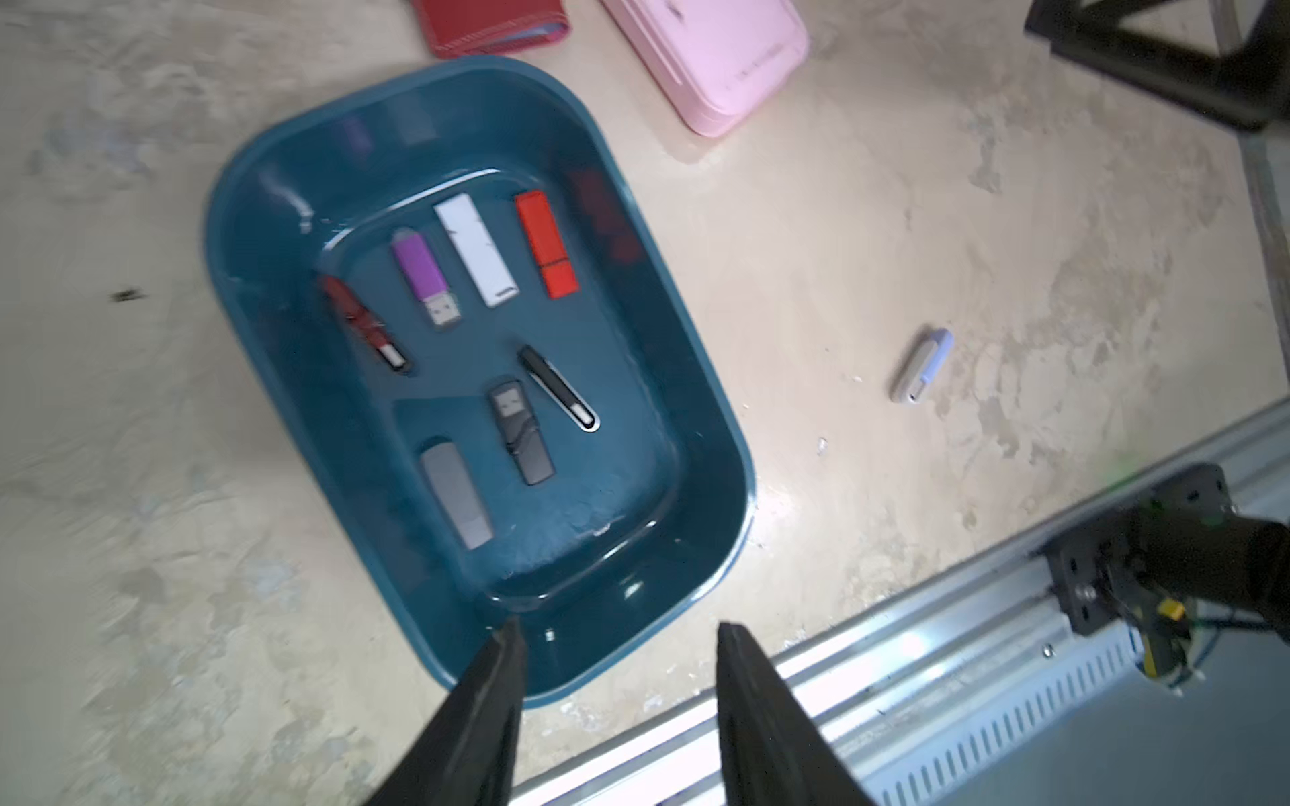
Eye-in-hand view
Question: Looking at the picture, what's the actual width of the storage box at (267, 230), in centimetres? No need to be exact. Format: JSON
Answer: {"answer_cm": 16}

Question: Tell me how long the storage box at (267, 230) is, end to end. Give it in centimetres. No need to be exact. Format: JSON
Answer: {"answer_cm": 25}

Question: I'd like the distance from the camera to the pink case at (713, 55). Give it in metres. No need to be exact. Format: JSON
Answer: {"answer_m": 0.26}

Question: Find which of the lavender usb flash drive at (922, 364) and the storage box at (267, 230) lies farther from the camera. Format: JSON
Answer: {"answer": "lavender usb flash drive"}

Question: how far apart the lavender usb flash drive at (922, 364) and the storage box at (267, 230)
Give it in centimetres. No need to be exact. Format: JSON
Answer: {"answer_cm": 37}

